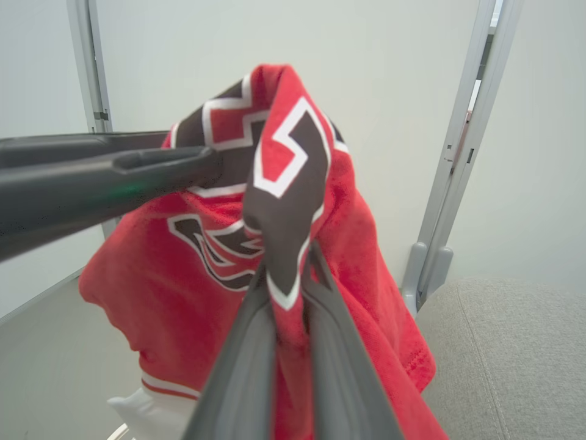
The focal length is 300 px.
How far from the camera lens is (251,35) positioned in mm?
723

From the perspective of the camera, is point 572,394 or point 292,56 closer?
point 572,394

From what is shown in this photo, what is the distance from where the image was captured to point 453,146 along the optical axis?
0.721 m

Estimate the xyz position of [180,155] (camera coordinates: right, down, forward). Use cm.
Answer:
(-3.6, -2.1, 9.5)

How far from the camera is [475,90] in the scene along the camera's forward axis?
672 mm

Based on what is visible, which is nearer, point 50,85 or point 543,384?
point 543,384

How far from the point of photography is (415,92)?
0.697 metres

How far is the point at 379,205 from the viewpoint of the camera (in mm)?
812

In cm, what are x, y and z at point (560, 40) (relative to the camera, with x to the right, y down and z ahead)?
(54.3, -36.5, 59.7)

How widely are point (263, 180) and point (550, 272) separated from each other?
96.7cm

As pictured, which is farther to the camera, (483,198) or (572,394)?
(483,198)

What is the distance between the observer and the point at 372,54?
27.04 inches

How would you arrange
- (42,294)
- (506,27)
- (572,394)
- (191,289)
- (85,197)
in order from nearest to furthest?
(85,197)
(191,289)
(572,394)
(506,27)
(42,294)

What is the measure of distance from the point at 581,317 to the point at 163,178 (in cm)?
52.4

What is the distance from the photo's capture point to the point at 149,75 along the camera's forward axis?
81.2 centimetres

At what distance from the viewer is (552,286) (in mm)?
460

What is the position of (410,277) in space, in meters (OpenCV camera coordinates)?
(0.329, 0.163, 0.850)

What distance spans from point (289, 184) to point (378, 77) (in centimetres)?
73.2

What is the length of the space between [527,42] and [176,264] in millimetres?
818

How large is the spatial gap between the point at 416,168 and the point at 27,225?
2.607 feet

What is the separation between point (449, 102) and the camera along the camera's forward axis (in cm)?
69.0

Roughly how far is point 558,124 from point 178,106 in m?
0.928

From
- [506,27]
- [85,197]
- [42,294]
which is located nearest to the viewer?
[85,197]
